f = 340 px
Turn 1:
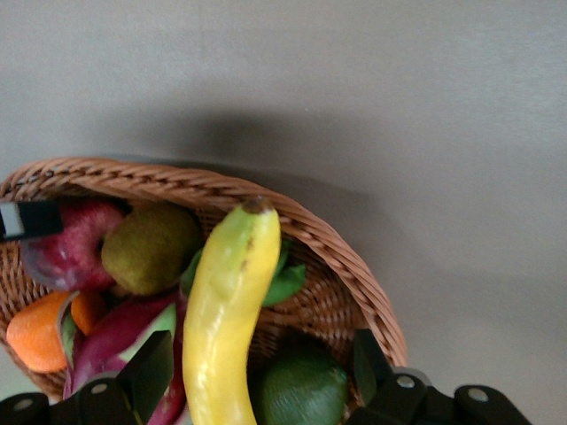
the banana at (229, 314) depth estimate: 180 mm.
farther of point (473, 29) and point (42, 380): Point (42, 380).
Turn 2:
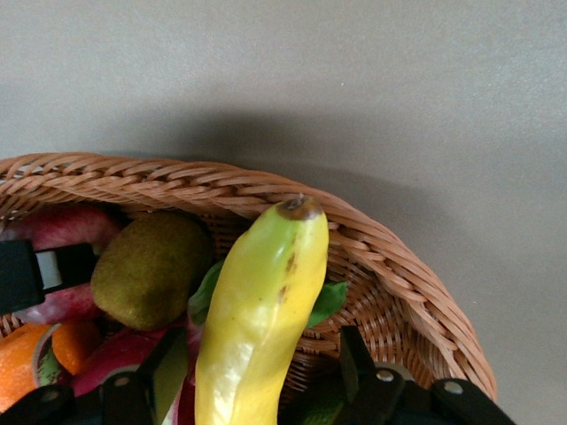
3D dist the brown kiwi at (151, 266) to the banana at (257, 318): 84 mm.
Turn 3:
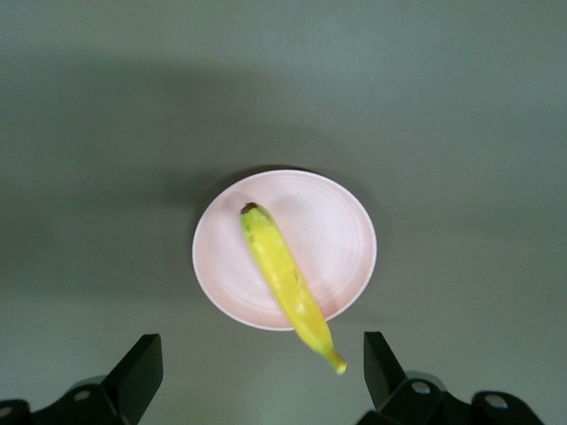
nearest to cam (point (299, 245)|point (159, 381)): Point (159, 381).
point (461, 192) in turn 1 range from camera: 221 mm.
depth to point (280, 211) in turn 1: 188 mm.
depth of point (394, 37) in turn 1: 207 mm.
